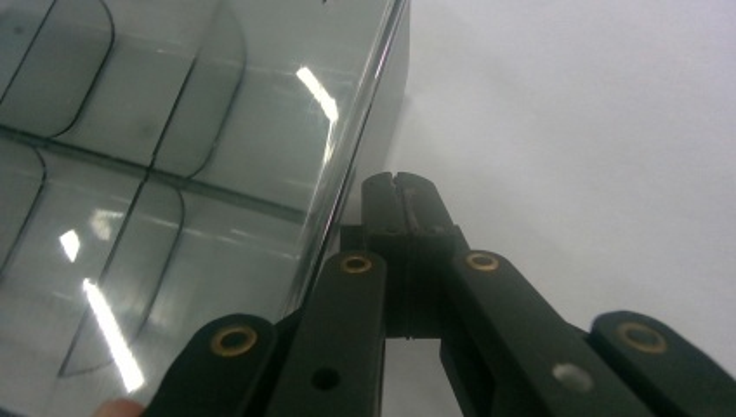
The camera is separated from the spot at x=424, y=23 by 139 millimeters.
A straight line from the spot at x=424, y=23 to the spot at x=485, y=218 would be 76 millimeters long.
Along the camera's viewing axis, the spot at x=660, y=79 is 125 millimeters out.
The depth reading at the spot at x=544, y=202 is 120 millimeters.
